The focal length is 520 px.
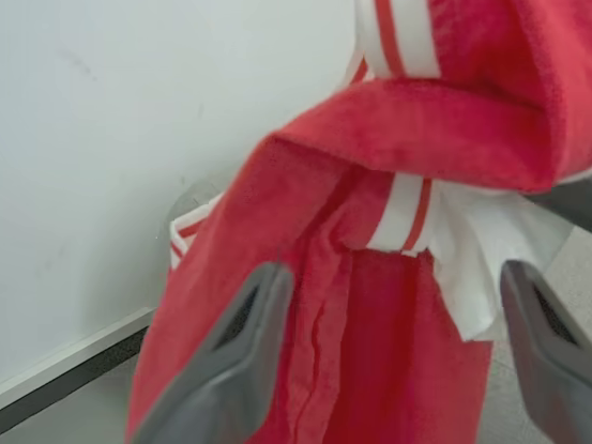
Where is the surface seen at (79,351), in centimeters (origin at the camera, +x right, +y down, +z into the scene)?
(-28.4, 17.3, 73.9)

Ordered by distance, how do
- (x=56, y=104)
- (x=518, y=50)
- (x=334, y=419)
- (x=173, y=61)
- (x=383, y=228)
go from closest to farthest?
(x=518, y=50) < (x=383, y=228) < (x=334, y=419) < (x=56, y=104) < (x=173, y=61)

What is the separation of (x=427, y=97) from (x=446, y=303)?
55 millimetres

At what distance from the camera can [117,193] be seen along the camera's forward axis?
0.696 meters

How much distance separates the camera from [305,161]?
0.401 feet

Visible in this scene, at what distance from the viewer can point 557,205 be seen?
0.144 m

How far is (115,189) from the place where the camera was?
2.272ft

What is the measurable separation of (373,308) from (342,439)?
0.137ft

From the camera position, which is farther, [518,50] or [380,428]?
[380,428]

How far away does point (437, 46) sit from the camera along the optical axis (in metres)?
0.107

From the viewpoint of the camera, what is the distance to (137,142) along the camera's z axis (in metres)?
0.690

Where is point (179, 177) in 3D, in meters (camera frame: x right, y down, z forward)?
(-0.159, -0.063, 0.765)

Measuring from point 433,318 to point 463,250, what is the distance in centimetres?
2.1

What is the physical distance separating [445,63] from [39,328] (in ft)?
2.252

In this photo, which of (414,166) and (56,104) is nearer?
(414,166)

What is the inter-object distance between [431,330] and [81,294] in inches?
25.72

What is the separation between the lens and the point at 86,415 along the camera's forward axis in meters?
0.746

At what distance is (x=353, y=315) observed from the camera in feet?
0.460

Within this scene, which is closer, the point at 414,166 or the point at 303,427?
the point at 414,166

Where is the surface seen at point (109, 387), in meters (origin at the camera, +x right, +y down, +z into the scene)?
(-0.263, 0.238, 0.789)

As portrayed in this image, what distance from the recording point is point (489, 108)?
10.7 centimetres

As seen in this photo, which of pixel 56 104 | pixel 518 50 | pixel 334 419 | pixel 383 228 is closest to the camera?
pixel 518 50

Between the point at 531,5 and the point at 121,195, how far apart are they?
0.661 meters
